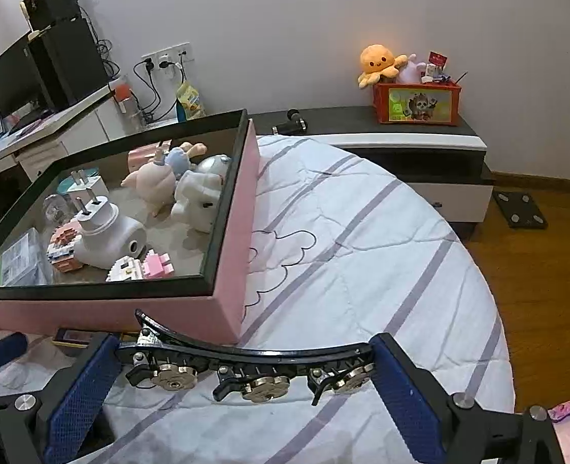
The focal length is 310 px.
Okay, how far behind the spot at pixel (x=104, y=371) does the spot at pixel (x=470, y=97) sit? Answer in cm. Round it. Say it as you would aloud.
One hundred five centimetres.
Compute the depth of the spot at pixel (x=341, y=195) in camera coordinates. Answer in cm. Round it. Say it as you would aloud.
Twenty-six centimetres.
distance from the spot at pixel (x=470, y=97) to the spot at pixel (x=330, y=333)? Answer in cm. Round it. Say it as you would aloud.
One hundred forty-three centimetres.
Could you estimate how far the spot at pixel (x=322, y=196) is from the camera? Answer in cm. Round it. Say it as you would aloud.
Twenty-seven centimetres.
